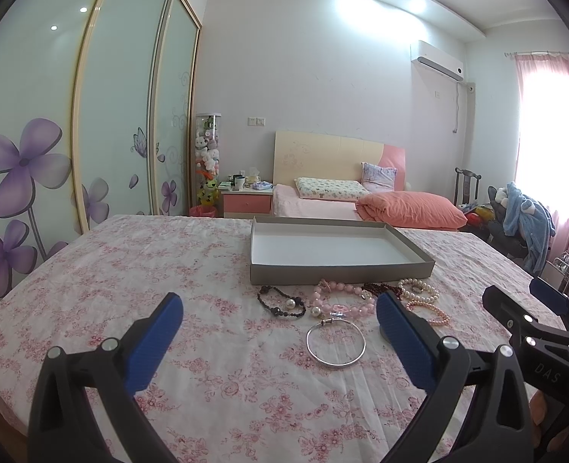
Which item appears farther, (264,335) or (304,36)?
(304,36)

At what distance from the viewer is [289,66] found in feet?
6.475

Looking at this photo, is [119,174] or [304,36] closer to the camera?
[119,174]

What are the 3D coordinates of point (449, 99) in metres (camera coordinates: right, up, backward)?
(2.200, 1.739, -2.154)

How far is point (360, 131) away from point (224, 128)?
56.91 inches

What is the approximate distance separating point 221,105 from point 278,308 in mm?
2346

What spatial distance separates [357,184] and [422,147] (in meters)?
1.146

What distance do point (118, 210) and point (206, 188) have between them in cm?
113.4

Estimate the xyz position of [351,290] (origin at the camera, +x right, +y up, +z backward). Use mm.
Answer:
(99, -87, -327)

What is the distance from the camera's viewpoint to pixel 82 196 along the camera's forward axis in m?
0.691

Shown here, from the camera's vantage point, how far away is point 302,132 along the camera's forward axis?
2204mm

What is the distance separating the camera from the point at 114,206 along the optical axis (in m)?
1.032

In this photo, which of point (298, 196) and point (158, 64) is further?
point (298, 196)

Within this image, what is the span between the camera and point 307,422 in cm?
14.7

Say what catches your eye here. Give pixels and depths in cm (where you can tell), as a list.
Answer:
- black bead bracelet (282,302)
- thin silver bangle (336,344)
- shallow grey box (341,269): 33.4 cm
- floral tablecloth (130,271): 32.2 cm
- pink bead bracelet (339,299)

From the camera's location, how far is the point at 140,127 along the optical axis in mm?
1194

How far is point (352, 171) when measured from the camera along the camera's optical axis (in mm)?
2358

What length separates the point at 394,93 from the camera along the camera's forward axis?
2128 mm
